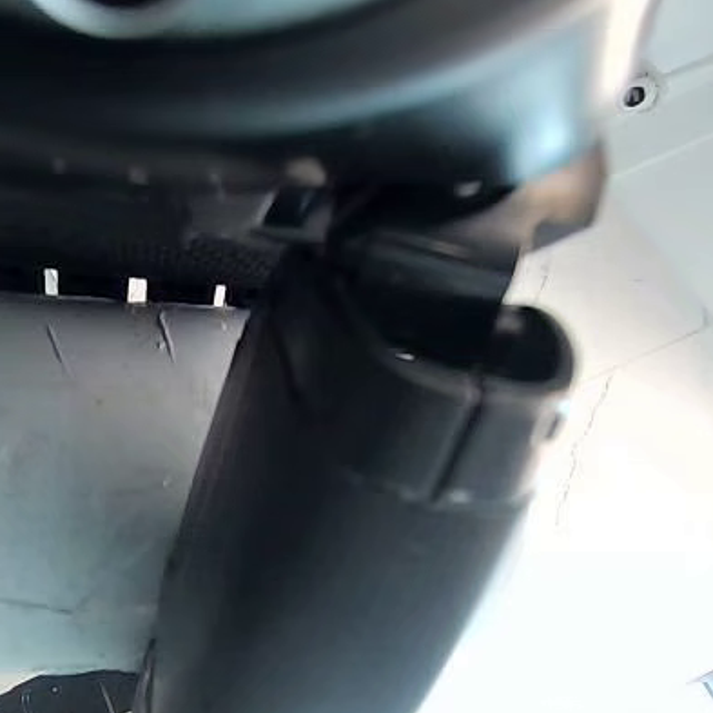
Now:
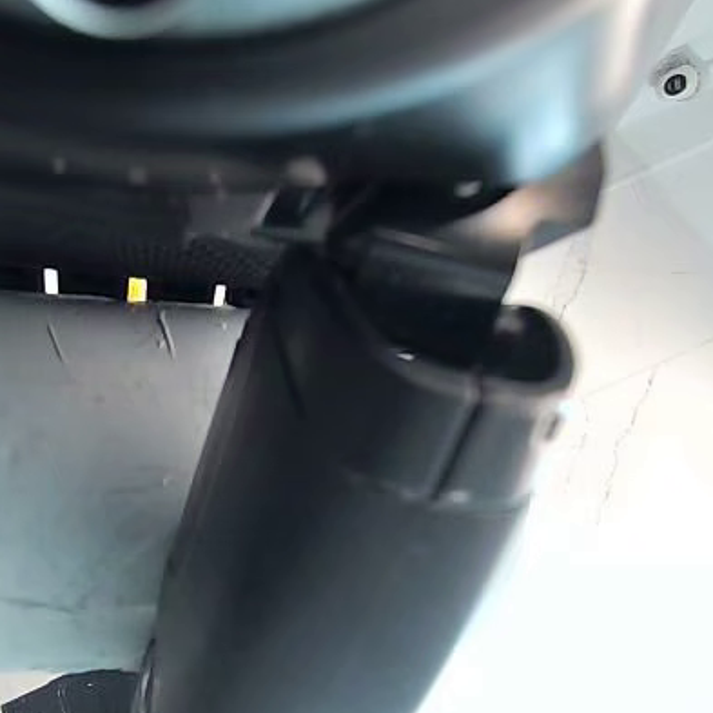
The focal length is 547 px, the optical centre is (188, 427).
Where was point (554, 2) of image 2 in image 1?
on the gripper
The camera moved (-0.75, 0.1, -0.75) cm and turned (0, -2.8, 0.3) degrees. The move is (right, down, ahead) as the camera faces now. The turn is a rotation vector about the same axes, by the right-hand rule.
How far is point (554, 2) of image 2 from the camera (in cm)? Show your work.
In image 1: it moves with the camera, so can't triangulate
Depth ≈ 3.9 cm
